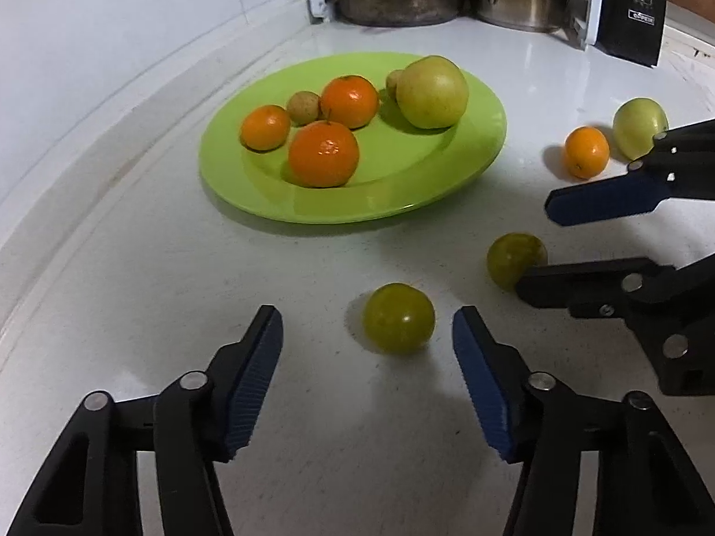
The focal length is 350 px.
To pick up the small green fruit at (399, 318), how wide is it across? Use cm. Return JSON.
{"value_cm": 2.9}
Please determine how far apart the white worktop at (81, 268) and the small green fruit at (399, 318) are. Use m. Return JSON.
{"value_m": 0.223}
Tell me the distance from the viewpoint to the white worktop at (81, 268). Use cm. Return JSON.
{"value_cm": 19.0}
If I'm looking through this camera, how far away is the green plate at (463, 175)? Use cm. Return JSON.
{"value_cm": 18.8}
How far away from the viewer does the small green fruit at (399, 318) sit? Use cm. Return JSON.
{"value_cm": 12.9}
